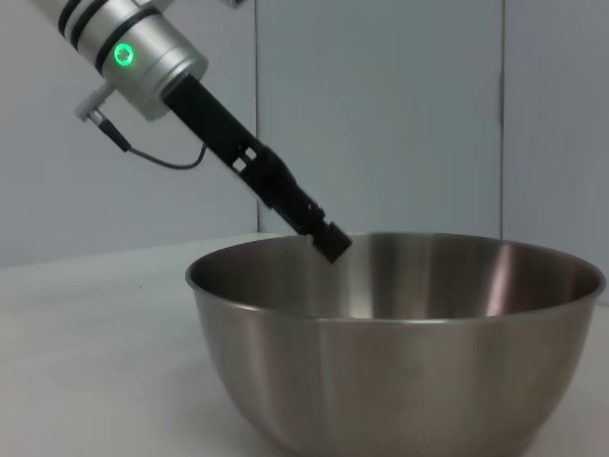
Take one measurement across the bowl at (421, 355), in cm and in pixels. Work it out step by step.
Physical size: about 18.3 cm
Edges: (211, 353), (580, 353)
Apparent size = 580 - 211 = 369 px
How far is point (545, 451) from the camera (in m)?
0.422
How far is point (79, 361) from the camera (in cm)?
58.3
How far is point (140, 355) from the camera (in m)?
0.593
